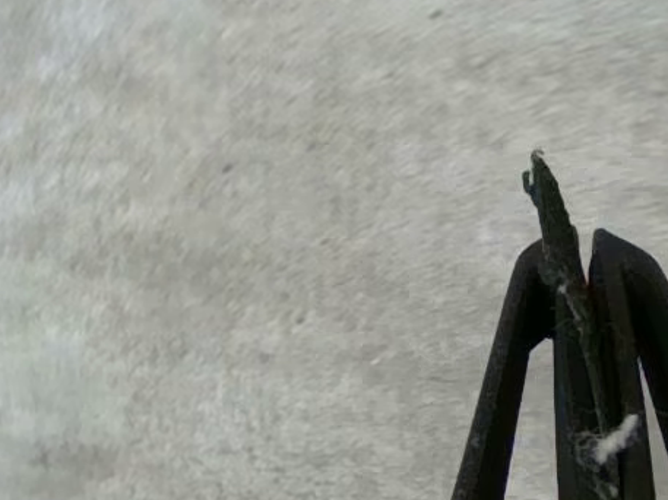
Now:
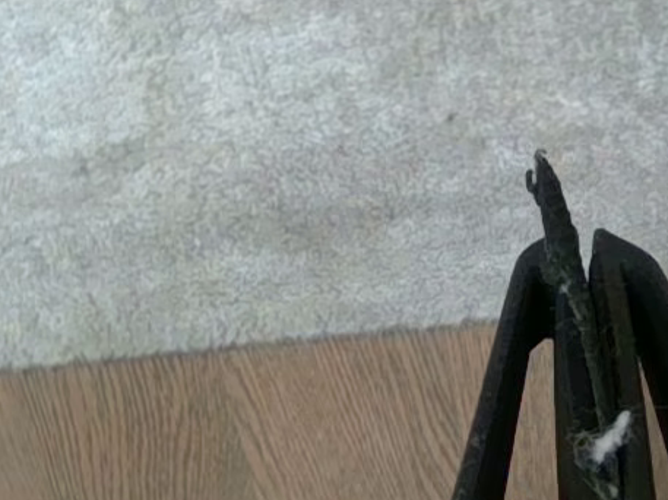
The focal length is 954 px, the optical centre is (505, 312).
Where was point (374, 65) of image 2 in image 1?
[410, 452]
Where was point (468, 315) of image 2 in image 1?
out of view
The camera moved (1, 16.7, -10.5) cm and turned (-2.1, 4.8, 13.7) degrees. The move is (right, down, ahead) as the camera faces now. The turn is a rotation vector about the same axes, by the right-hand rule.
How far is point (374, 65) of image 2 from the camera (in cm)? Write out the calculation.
Same point in image 1: (410, 452)
Lens distortion: small
With the camera's turn undone = (410, 452) rotated by (2.1, -4.8, -13.7) degrees = (362, 446)
Shift in y = 446 - 65 = 381 px
Pixels from centre = 446 - 312 = 134 px
Depth = (focal length * move down - pixels from centre * move ahead) / shift = (954 * 16.7 - 134 * (-10.5)) / 381 = (15931.8 - (-1407)) / 381 = 17338.8 / 381 = 45.5 cm
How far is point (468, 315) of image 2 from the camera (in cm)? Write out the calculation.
Same point in image 1: out of view, so can't triangulate
Estimated depth ≈ 50.4 cm
